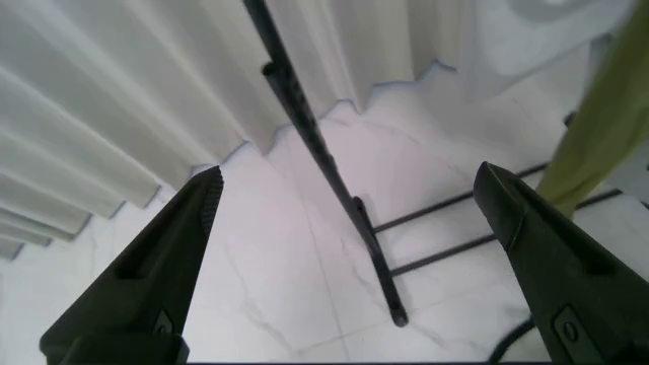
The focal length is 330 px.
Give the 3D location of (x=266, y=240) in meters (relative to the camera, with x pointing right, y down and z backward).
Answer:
(-0.197, 0.194, -1.165)

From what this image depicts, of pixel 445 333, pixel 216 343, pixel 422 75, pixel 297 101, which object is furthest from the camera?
pixel 422 75

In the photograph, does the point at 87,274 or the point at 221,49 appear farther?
the point at 87,274

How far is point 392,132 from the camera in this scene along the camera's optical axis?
123.0 cm

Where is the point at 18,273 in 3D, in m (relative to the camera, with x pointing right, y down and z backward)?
(-1.335, 0.383, -1.440)

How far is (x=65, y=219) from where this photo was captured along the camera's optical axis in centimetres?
136.5

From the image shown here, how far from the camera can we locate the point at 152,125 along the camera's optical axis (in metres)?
1.179

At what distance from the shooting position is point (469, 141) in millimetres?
1122

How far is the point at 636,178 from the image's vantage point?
659mm

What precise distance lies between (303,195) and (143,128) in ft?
2.037

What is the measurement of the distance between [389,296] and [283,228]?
438 millimetres

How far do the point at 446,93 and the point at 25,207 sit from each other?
164.6cm

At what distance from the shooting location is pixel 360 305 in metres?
0.964

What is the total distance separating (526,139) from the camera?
1.063m

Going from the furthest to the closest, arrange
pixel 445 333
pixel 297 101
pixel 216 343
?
pixel 216 343 > pixel 445 333 > pixel 297 101

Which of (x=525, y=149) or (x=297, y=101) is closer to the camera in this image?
(x=297, y=101)

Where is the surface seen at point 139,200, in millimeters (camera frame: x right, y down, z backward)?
(-763, 60, -1370)

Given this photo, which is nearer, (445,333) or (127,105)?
(445,333)

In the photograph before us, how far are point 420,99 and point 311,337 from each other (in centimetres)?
92.6

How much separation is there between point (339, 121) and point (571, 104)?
2.605ft

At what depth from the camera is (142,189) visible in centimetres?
136.4

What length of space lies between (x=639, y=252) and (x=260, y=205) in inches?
44.12

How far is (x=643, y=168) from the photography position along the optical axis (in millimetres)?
626
